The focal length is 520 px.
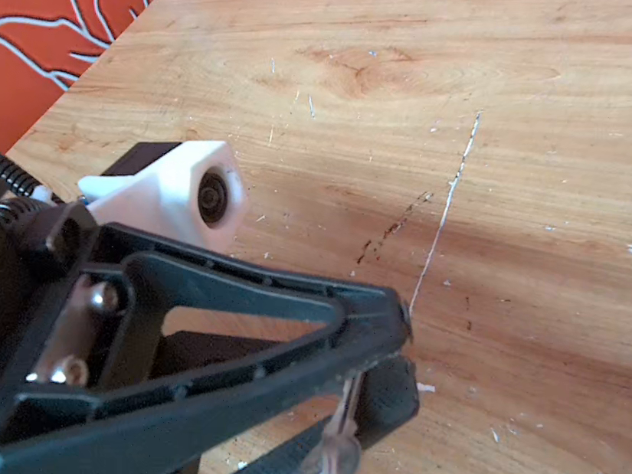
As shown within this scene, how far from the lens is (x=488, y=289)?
24.8 cm

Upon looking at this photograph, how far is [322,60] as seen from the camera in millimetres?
437

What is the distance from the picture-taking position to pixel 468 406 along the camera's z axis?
22.0 centimetres

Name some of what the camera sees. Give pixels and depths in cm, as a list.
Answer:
- key [334, 461]: 11.0 cm

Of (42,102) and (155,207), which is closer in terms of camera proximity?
(155,207)

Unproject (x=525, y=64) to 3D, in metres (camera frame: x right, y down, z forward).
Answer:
(0.136, -0.104, 0.328)

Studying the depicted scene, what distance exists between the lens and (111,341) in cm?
12.6

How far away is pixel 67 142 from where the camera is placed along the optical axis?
0.560 meters

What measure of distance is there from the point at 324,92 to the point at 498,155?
16.3cm

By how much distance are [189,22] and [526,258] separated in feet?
1.674

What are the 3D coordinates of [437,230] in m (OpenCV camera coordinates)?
(0.067, -0.004, 0.282)

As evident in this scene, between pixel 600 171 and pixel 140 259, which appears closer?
pixel 140 259

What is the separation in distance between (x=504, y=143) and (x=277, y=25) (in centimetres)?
29.8

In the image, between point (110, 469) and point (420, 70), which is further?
point (420, 70)

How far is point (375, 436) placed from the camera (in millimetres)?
125

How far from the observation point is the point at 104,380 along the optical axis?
115 mm

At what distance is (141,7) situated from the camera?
0.754 metres

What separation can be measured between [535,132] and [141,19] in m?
0.576
